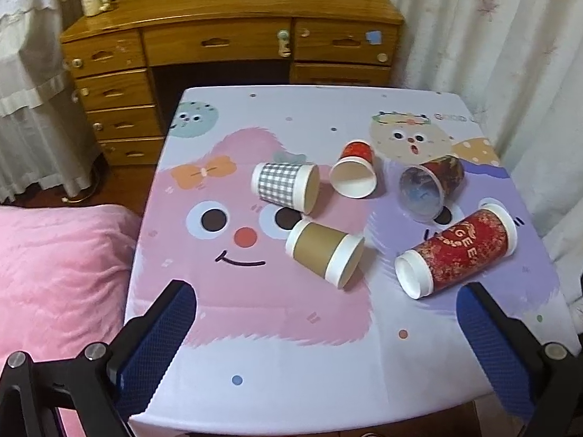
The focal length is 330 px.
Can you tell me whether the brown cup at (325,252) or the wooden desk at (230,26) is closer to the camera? The brown cup
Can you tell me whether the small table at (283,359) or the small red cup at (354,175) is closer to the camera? The small table
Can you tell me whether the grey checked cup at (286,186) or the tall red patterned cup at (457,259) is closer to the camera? The tall red patterned cup
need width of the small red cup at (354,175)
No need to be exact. Roughly 8 cm
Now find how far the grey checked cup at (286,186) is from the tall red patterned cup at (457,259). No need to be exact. Roughly 29 cm
